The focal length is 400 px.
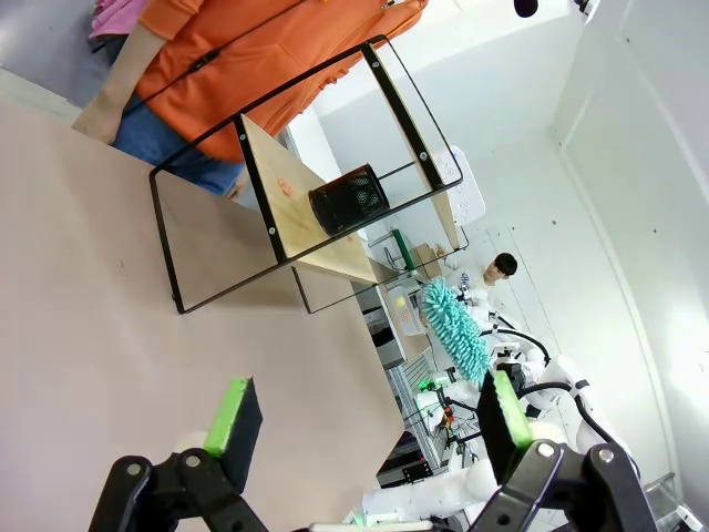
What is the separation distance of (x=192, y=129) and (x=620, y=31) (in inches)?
92.52

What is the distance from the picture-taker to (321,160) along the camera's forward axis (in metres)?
1.625

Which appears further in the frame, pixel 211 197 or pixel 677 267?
pixel 677 267

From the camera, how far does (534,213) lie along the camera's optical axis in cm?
365.5

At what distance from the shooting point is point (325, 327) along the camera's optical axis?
88.2 centimetres

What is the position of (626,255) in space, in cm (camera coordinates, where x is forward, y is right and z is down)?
(300.9, 242.3, -14.7)

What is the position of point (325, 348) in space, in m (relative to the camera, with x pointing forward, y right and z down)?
(0.831, -0.062, 0.161)

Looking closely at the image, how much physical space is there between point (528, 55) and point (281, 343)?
251.2cm

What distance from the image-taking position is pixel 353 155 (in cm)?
268.5

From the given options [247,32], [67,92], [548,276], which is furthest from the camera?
[548,276]

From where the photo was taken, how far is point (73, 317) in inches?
11.89

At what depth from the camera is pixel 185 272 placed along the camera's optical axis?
0.498m

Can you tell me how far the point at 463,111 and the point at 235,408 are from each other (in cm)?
301.7

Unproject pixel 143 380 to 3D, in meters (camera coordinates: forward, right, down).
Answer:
(0.355, -0.212, 0.109)

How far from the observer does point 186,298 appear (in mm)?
480

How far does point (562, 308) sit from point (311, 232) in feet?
11.932

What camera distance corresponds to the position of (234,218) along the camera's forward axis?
2.255 ft

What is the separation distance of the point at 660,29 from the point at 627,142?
3.461 ft

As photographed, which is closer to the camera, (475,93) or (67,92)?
(67,92)

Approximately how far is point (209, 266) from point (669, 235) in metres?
2.899

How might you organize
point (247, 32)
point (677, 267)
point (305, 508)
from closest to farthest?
point (305, 508) < point (247, 32) < point (677, 267)

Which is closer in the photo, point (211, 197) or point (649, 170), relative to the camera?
point (211, 197)

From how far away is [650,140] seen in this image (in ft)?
6.348
